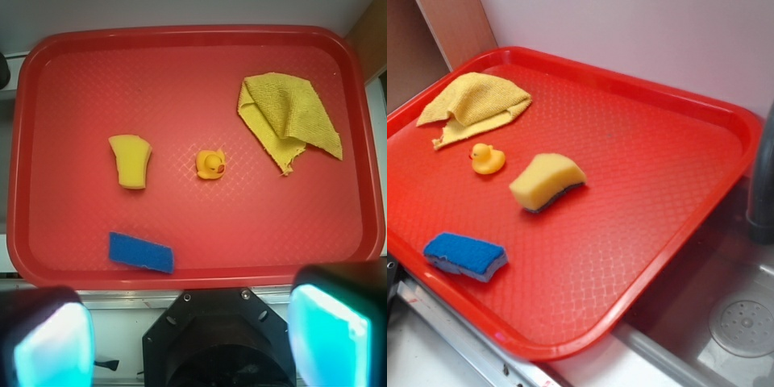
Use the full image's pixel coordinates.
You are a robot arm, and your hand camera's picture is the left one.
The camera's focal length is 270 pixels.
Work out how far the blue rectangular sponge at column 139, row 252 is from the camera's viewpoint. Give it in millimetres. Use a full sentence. The blue rectangular sponge at column 139, row 252 is at a depth of 267 millimetres.
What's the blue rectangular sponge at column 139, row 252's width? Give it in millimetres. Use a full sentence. In reality, the blue rectangular sponge at column 139, row 252 is 26 millimetres wide.
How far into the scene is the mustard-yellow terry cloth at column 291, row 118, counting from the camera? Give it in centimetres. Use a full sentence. The camera is separated from the mustard-yellow terry cloth at column 291, row 118 by 27 centimetres.
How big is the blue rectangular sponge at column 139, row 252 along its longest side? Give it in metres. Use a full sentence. At full length, the blue rectangular sponge at column 139, row 252 measures close to 0.07 metres.
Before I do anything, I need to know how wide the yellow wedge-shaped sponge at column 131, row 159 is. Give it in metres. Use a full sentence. The span of the yellow wedge-shaped sponge at column 131, row 159 from edge to edge is 0.03 metres.
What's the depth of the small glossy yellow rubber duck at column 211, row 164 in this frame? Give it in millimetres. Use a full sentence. Seen from the camera, the small glossy yellow rubber duck at column 211, row 164 lies at a depth of 276 millimetres.
